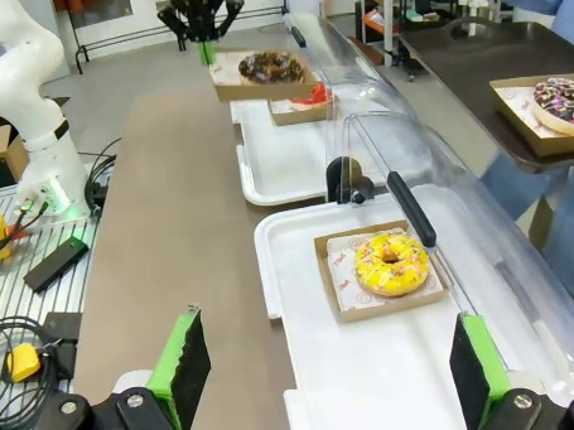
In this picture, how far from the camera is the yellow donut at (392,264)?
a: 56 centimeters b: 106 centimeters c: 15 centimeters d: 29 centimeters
a
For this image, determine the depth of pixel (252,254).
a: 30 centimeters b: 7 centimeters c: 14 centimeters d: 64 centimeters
d
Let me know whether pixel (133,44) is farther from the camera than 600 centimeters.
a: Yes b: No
b
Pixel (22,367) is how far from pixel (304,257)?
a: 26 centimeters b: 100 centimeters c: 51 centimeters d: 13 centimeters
c
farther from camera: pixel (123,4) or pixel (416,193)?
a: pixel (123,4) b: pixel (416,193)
a
